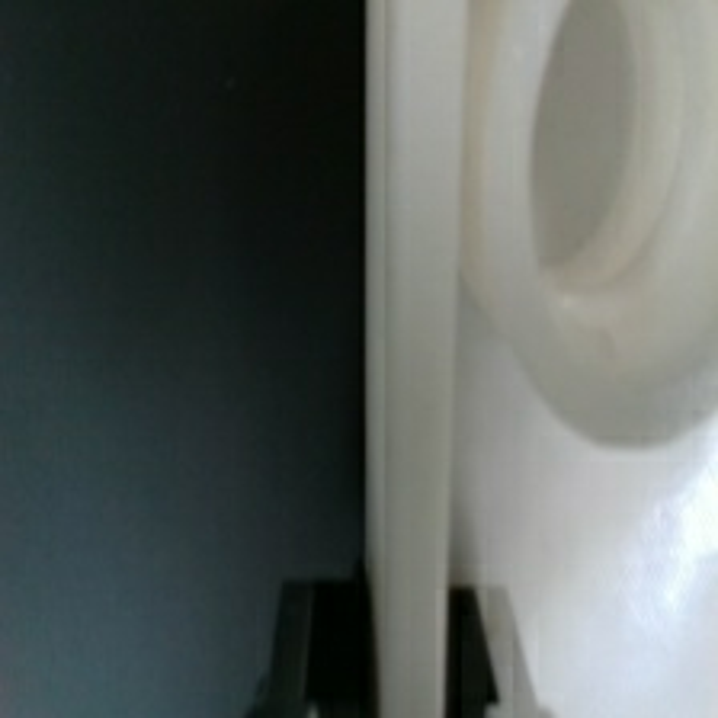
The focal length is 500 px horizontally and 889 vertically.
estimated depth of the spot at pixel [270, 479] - 10 cm.
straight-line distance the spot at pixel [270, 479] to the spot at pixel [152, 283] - 3 cm.
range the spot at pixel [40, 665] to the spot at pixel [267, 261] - 7 cm.
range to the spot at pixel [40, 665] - 11 cm.
